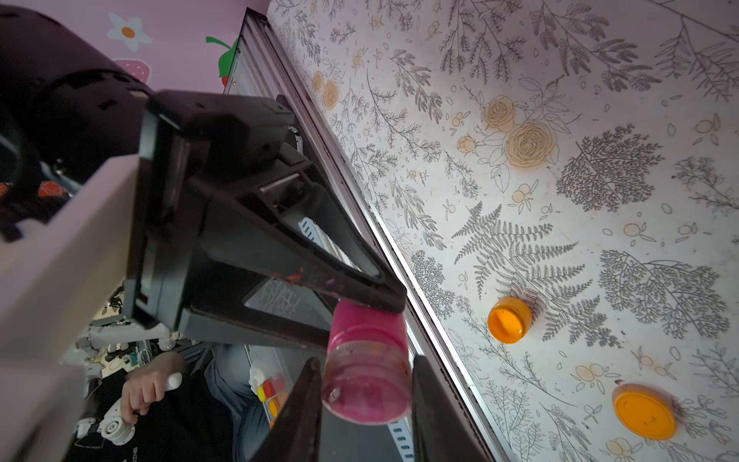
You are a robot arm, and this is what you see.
Input: Determine whether the pink paint jar at pixel column 365, row 390 is wider than 1cm.
Output: yes
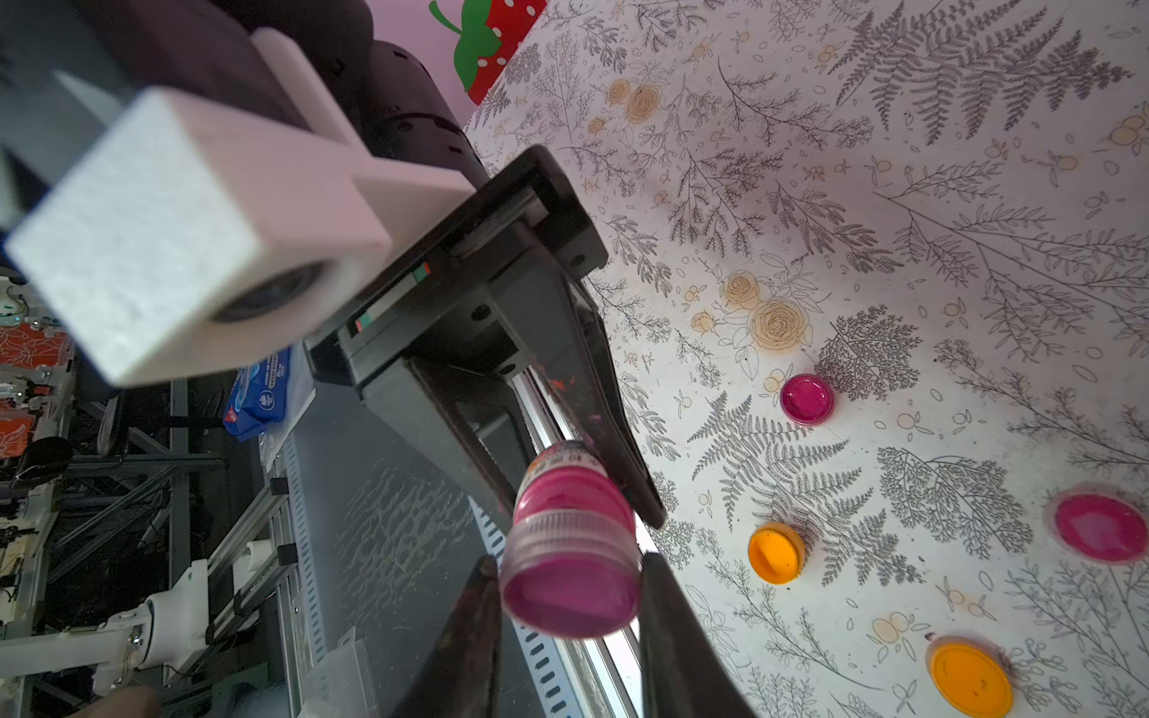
Input: Determine whether the lid at pixel column 568, row 574 is wider than 4.4cm.
Output: no
